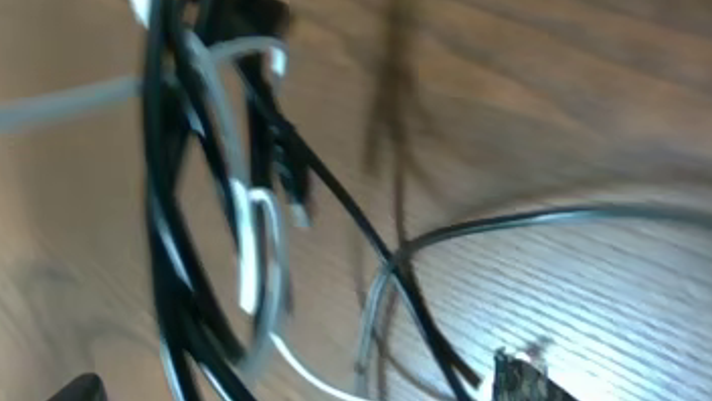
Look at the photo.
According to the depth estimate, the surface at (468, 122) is 24 centimetres from the camera.
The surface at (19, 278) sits 48 centimetres from the camera.
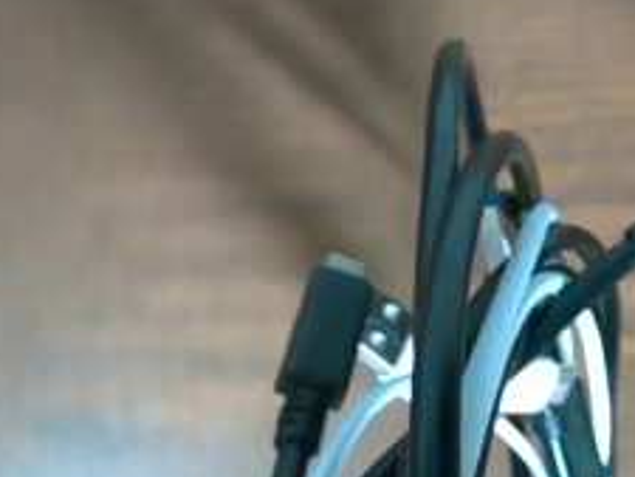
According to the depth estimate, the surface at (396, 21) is 28 centimetres from the camera.
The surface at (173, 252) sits 26 centimetres from the camera.
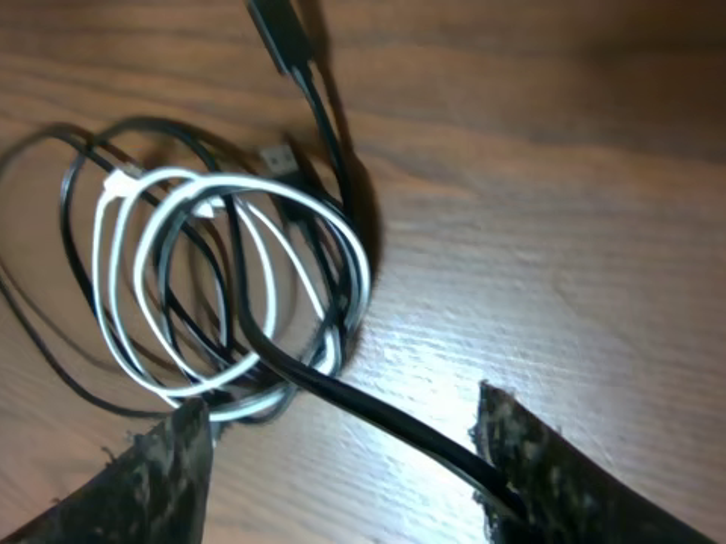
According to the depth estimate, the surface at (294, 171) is 20 centimetres from the camera.
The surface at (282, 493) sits 24 centimetres from the camera.
